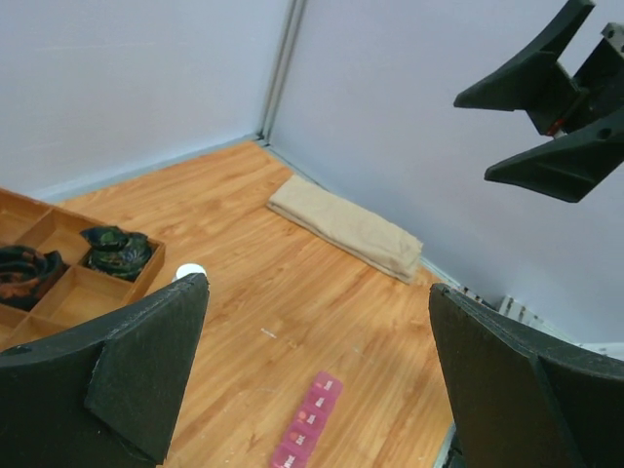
Out of the spot at pixel <87, 92> and the folded beige cloth at <346, 226>, the one further from the camera is the folded beige cloth at <346, 226>.
The real-world distance between the folded beige cloth at <346, 226> and the spot at pixel <186, 89> is approximately 0.423 m.
The range from the camera to the spot at pixel <316, 55> is 0.872 m.
Out of the spot at pixel <185, 110> and the spot at pixel <380, 348>, closest to the camera is the spot at pixel <380, 348>.
